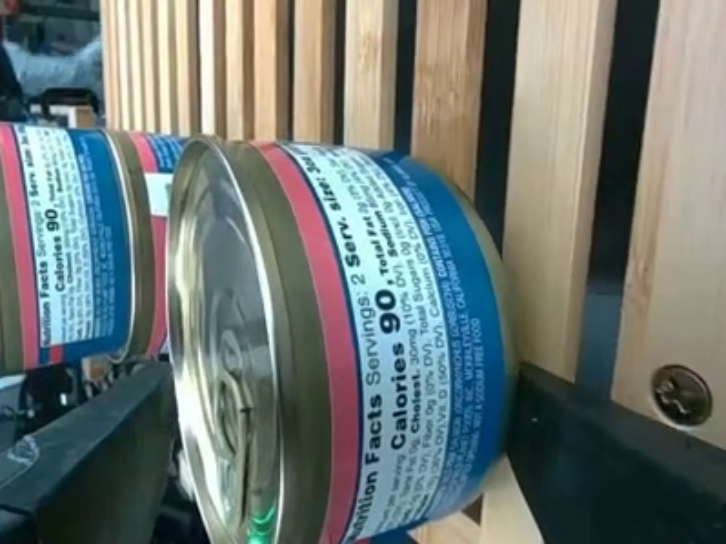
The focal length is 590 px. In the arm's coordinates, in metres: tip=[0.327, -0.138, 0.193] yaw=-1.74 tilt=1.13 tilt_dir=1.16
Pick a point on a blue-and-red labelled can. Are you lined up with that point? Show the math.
Blue-and-red labelled can: pixel (335, 341)
Where the gripper would land, going straight down: (353, 394)
Error right in the picture ≈ 0.015 m (measured in the arm's xy plane; from this camera angle, the point appears left of the landing spot)
Error up in the picture ≈ 0.014 m
Picture right, in the arm's axes = (cos(yaw), sin(yaw)) = (cos(-1.74), sin(-1.74)) = (-0.168, -0.986)
Picture up, in the arm's axes = (-sin(yaw), cos(yaw)) = (0.986, -0.168)
Move = error right × picture right + error up × picture up = 0.015 × (-0.168, -0.986) + 0.014 × (0.986, -0.168) = (0.011, -0.017) m
Goal = tip + move = (0.327, -0.138) + (0.011, -0.017) = (0.338, -0.155) m
Length of the move = √(0.011² + (-0.017)²) = 0.02025 m
Lined up (within 0.02 m)? 0.02025 ≥ 0.02, so no
